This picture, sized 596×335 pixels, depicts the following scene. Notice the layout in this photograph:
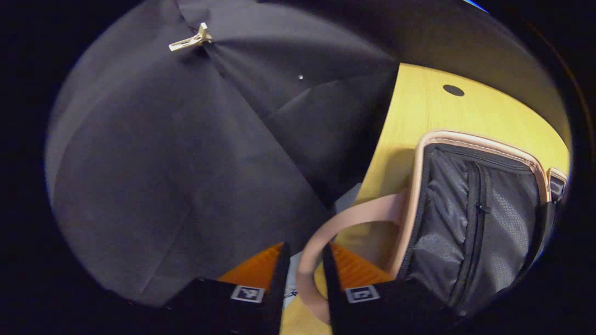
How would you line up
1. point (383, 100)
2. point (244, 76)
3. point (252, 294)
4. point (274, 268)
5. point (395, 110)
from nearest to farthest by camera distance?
point (252, 294) → point (274, 268) → point (395, 110) → point (244, 76) → point (383, 100)

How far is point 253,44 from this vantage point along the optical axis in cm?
29.5

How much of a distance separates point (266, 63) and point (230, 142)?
0.737 feet

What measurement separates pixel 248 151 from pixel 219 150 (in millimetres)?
68

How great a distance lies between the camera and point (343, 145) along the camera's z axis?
0.536 meters

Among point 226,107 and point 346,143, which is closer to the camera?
point 226,107

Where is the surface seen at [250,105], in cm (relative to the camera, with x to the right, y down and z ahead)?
(-11.2, -16.3, 38.5)

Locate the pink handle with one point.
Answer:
(335,227)

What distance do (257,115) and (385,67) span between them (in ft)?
1.255

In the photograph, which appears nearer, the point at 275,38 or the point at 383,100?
the point at 275,38

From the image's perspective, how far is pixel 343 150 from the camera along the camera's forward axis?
1.791ft

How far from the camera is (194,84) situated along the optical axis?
29.0 centimetres

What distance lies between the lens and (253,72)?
0.346m

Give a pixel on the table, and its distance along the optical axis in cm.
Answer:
[423,106], 22.3 cm

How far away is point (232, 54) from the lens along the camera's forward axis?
0.295 meters

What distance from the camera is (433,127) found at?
0.194 meters

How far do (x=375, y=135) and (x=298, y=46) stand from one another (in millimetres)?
400

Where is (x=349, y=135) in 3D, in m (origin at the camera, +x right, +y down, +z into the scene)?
(0.157, -0.113, 0.525)

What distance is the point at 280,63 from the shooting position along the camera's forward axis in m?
0.354
